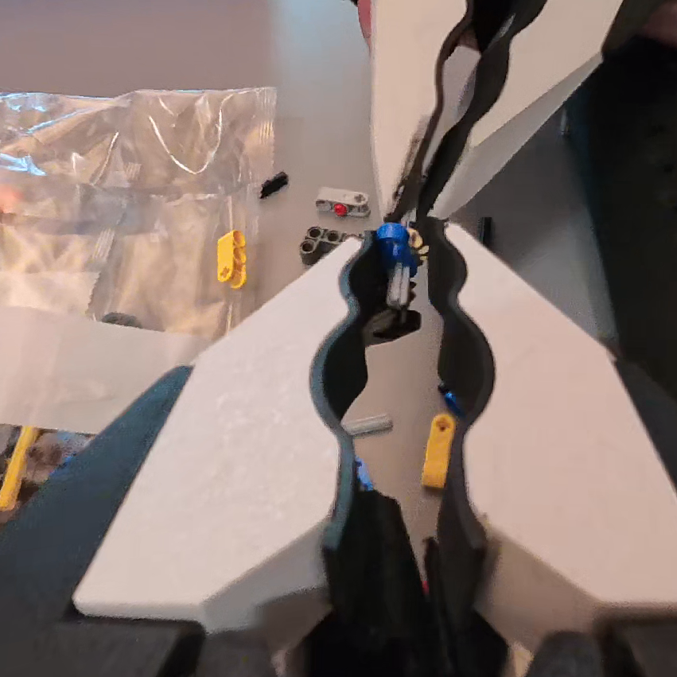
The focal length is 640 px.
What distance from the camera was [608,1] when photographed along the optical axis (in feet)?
0.485

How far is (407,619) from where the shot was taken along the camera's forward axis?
0.185 m

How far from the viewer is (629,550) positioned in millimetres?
66

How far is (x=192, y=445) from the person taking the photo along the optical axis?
0.084m

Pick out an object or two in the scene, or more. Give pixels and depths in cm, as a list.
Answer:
- grey table [106, 28]: 38.0 cm

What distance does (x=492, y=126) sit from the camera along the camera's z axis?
0.476ft

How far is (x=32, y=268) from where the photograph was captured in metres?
0.265

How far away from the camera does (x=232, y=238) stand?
0.252 metres

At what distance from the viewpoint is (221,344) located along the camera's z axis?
0.101 metres

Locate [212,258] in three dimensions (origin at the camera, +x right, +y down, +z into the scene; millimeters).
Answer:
(-49, -33, 262)
